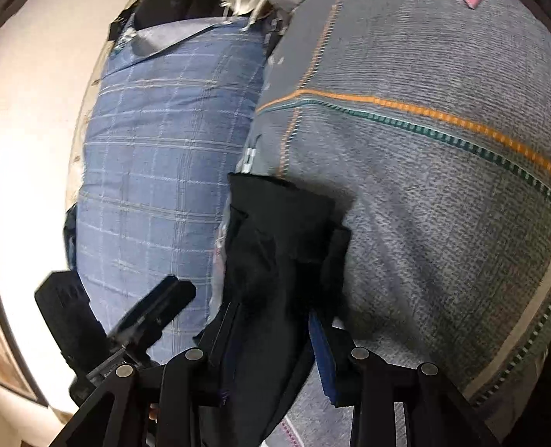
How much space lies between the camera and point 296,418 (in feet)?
0.44

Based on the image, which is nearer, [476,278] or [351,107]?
[476,278]

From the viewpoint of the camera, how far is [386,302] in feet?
0.33

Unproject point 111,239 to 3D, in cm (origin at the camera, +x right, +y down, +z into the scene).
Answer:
(-41.3, 3.0, 49.9)

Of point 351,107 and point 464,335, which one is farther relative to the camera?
point 351,107

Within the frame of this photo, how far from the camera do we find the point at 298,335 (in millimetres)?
134

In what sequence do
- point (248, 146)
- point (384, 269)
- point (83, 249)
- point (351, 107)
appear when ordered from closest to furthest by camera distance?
point (384, 269) → point (351, 107) → point (248, 146) → point (83, 249)

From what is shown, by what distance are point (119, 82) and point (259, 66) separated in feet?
1.15

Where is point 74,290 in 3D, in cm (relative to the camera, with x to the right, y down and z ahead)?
(-20.4, 6.2, 17.2)

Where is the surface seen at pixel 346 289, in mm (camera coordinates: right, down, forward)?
(40, 36, 126)

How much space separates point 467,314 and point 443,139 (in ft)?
0.23

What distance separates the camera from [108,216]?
0.49 m

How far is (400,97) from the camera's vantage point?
96mm

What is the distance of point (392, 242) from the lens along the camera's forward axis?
0.333 ft

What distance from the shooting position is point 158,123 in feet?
1.46

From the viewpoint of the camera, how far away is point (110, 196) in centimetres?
47.9

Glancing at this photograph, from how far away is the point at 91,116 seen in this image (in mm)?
454

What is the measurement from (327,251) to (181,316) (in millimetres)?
535

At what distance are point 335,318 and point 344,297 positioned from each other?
15 millimetres

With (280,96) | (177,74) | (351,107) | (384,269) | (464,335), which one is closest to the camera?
(464,335)

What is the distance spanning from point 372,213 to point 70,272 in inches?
11.01

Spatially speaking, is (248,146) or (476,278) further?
(248,146)

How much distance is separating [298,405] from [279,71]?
350mm
